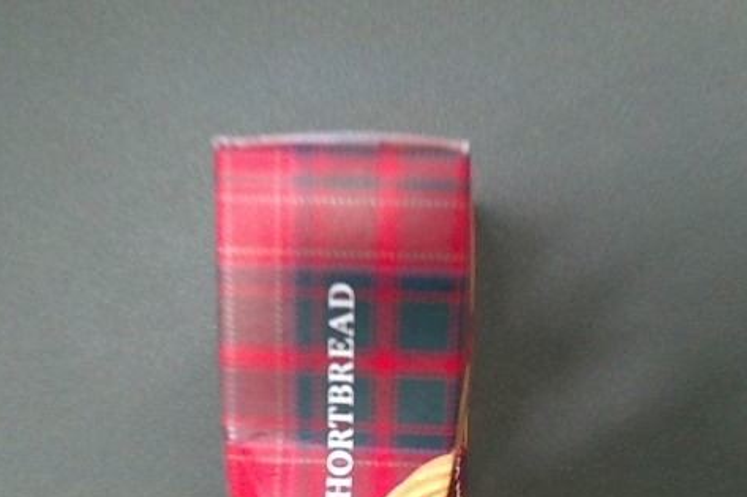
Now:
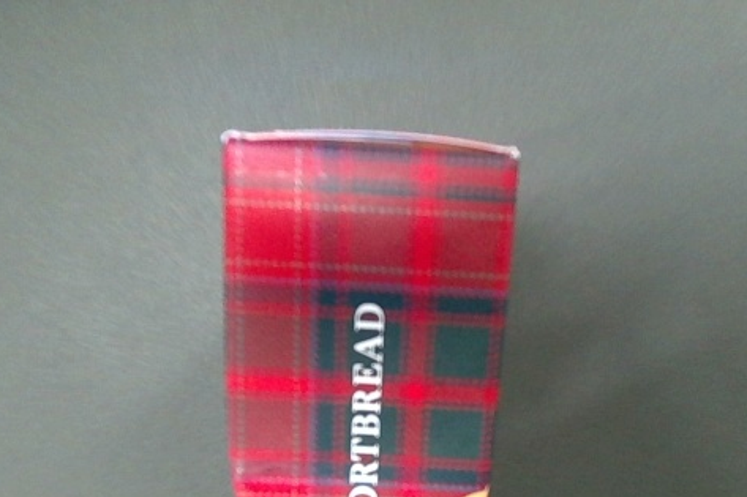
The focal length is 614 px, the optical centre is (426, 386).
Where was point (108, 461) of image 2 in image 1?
[104, 461]
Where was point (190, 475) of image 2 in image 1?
[187, 475]
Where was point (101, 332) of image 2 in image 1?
[96, 327]
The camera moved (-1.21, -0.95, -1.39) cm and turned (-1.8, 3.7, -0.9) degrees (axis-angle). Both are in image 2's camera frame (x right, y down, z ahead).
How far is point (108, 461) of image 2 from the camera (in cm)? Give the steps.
Match in image 1: (104, 461)
Lens distortion: small
Without the rotation = (104, 461) rotated by (1.8, -3.7, 0.9) degrees = (52, 438)
Disparity in x = 52 - 108 = -56 px
Pixels from centre = 52 - 426 = -374 px
Depth = (focal length × move right - pixels from centre × move ahead) / disparity = (614 × (-1.21) - (-374) × (-1.39)) / (-56) = (-742.94 - 519.86) / (-56) = -1262.8 / (-56) = 22.6 cm
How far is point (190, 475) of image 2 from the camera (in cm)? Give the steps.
Match in image 1: (187, 475)
Lens distortion: small
Without the rotation = (187, 475) rotated by (1.8, -3.7, 0.9) degrees = (140, 453)
Disparity in x = 140 - 190 = -50 px
Pixels from centre = 140 - 426 = -286 px
Depth = (focal length × move right - pixels from centre × move ahead) / disparity = (614 × (-1.21) - (-286) × (-1.39)) / (-50) = (-742.94 - 397.54) / (-50) = -1140.48 / (-50) = 22.8 cm
